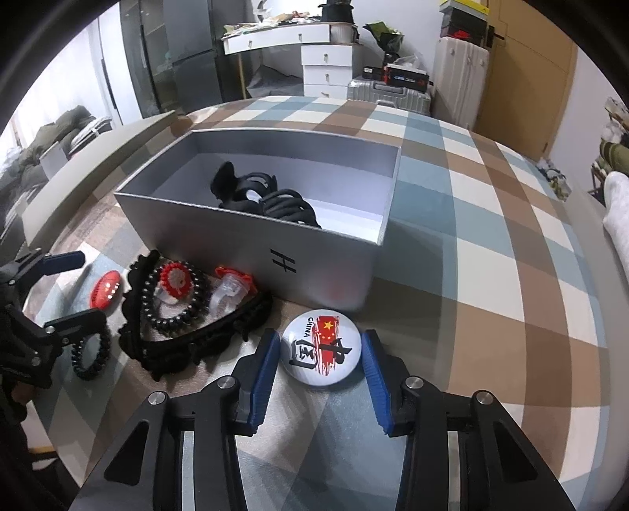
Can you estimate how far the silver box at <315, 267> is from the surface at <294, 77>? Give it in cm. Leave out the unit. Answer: 216.5
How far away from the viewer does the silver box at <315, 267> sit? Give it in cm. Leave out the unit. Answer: 10.9
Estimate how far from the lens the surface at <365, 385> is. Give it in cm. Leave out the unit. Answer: 11.6
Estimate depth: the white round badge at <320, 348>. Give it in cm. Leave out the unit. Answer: 11.8
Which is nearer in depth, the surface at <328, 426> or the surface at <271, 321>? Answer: surface at <328, 426>
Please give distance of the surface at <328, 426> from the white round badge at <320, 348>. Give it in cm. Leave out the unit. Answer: 4.1
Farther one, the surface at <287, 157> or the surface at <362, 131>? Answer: surface at <362, 131>
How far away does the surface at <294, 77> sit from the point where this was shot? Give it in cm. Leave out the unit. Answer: 152.0
